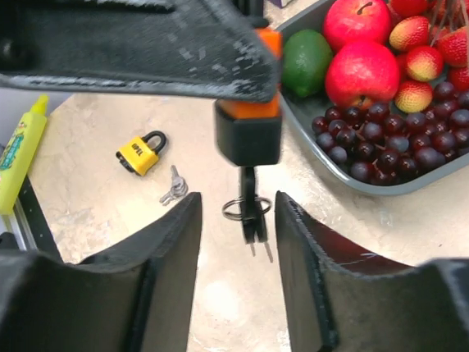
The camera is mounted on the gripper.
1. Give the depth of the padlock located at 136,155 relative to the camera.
The camera is 434 millimeters from the padlock located at 136,155.
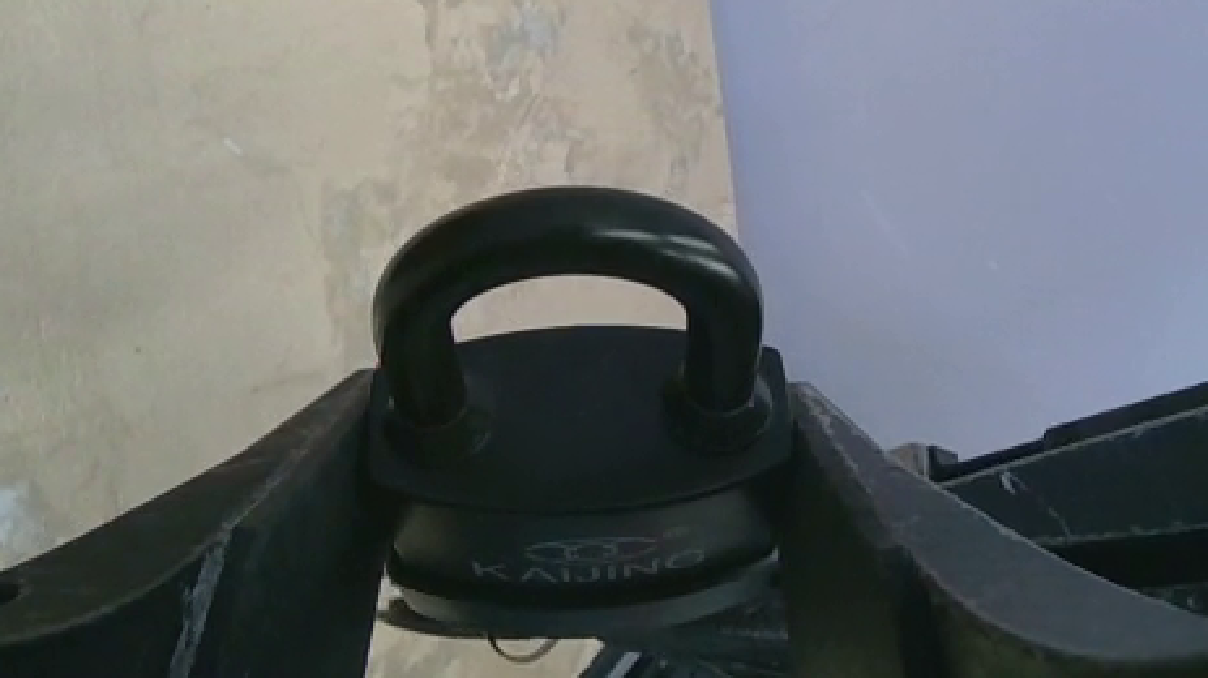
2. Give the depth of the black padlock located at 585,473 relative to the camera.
The camera is 116 millimeters from the black padlock located at 585,473.
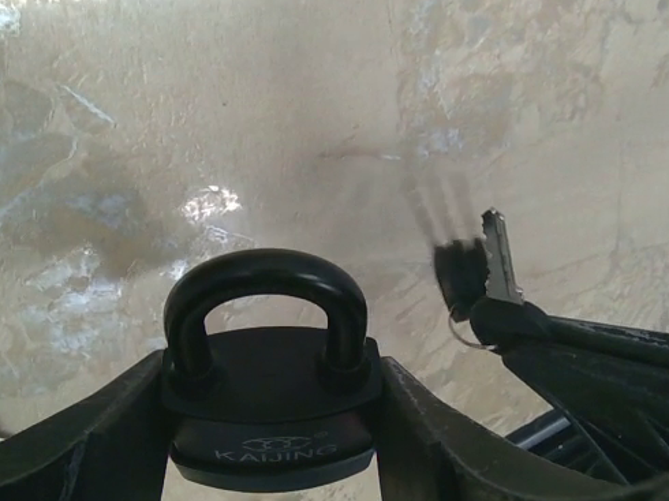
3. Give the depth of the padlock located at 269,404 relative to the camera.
The camera is 116 millimeters from the padlock located at 269,404.
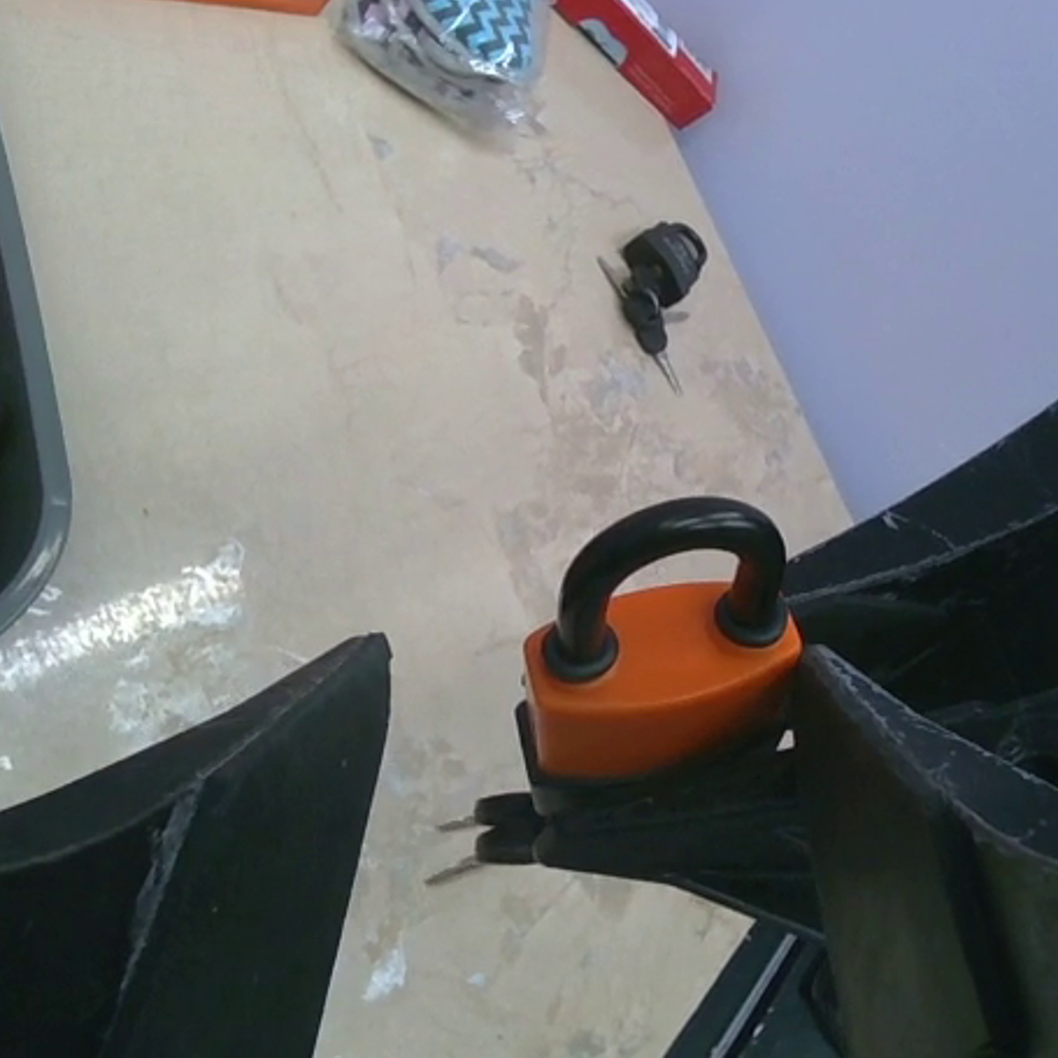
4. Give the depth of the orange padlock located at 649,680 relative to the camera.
The camera is 133 millimeters from the orange padlock located at 649,680.
